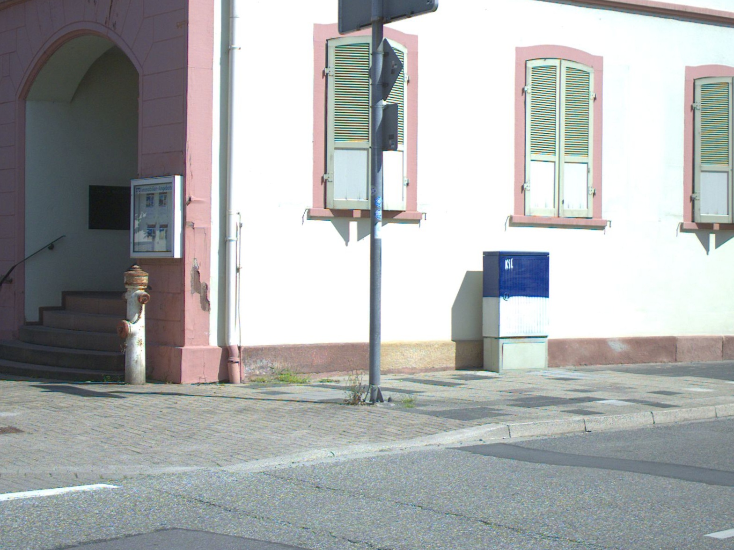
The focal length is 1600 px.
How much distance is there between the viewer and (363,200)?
57.3 ft

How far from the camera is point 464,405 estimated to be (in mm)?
15178

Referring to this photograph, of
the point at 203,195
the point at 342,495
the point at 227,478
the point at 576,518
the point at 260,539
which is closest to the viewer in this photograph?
the point at 260,539

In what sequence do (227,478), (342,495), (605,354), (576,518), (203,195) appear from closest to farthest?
(576,518) → (342,495) → (227,478) → (203,195) → (605,354)

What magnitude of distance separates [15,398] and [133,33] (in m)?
4.47

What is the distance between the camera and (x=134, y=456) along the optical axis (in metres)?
11.9

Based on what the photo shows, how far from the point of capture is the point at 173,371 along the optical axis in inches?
660

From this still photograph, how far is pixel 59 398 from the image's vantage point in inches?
613

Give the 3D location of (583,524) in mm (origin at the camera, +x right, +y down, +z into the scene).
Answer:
(1267, 1449, 9388)

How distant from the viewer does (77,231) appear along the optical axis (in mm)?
20339

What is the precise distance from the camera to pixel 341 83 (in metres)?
17.4

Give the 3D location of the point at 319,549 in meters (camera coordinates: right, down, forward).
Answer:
(-0.25, 1.44, 8.48)

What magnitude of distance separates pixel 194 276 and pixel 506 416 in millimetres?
3909

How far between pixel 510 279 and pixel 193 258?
3.87 m

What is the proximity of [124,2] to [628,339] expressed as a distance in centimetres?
736

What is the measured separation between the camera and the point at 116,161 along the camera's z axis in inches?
813

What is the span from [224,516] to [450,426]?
434cm

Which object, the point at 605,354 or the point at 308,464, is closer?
the point at 308,464

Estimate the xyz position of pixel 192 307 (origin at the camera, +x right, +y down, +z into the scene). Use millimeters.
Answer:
(-1803, 338, 16570)

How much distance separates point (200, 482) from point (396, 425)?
307 centimetres

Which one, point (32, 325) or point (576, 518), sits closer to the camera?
point (576, 518)

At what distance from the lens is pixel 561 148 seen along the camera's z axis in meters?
19.2

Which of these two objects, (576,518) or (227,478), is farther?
(227,478)
